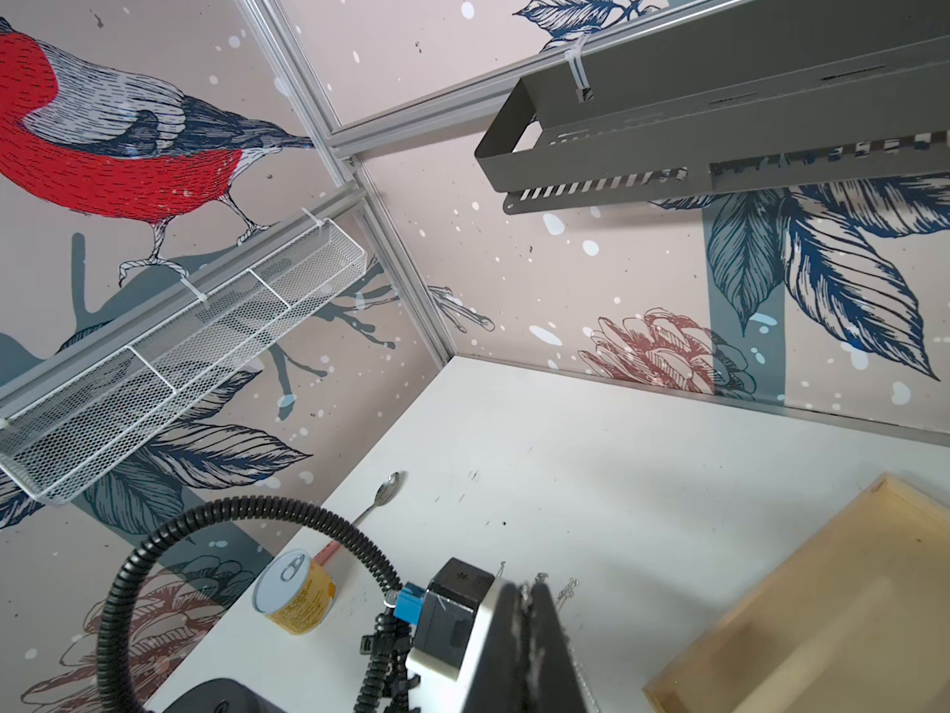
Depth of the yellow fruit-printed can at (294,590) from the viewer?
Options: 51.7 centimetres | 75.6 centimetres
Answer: 51.7 centimetres
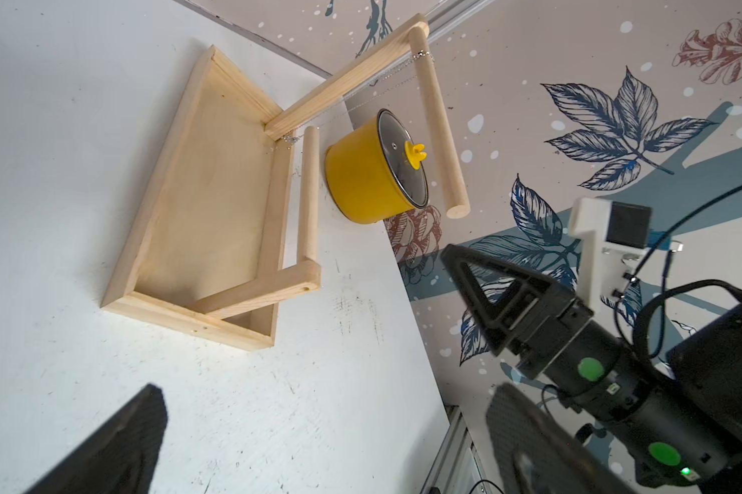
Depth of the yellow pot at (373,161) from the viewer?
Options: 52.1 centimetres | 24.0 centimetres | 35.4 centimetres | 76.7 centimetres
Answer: 52.1 centimetres
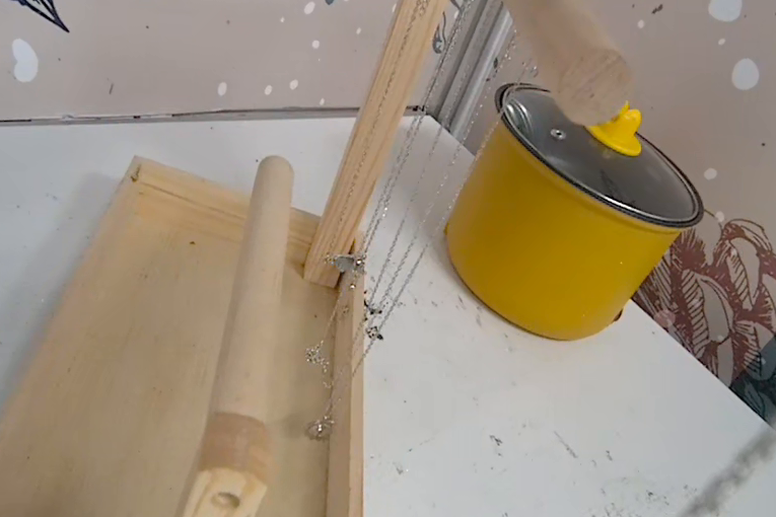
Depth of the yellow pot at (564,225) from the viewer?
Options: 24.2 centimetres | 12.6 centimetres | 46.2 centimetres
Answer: 46.2 centimetres
